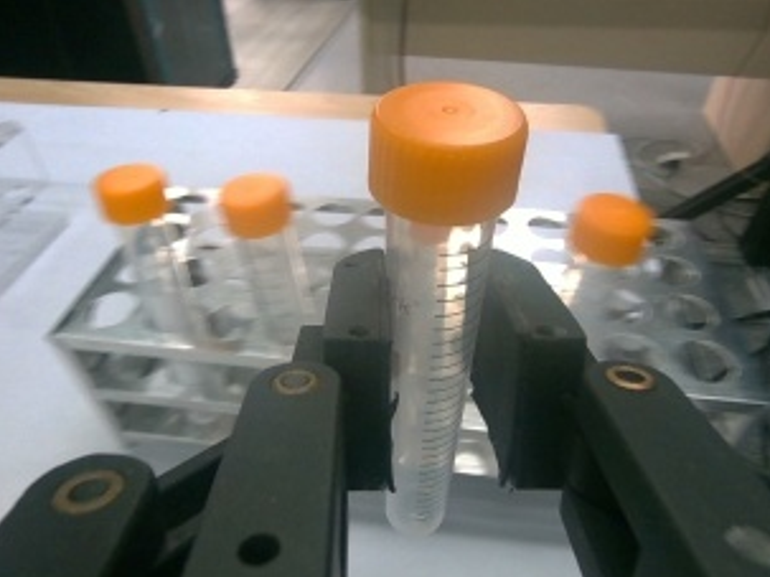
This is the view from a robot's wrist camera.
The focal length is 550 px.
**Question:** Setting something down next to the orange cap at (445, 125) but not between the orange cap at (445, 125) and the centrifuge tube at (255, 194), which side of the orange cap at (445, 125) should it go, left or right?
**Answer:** right

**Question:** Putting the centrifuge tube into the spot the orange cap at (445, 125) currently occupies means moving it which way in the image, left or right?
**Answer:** right

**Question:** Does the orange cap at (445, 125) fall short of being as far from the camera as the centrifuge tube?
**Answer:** yes

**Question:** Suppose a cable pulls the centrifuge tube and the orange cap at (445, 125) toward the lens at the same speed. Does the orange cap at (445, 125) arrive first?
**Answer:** yes

